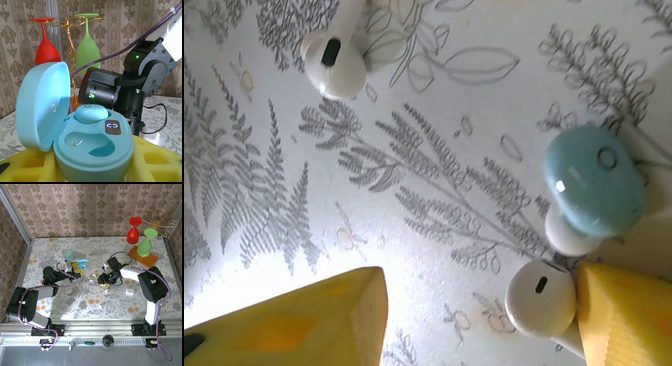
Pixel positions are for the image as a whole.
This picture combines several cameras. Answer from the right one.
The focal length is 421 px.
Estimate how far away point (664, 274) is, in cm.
8.4
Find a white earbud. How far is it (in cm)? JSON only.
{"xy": [541, 297], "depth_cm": 9.4}
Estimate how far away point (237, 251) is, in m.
0.208
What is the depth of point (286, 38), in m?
0.141
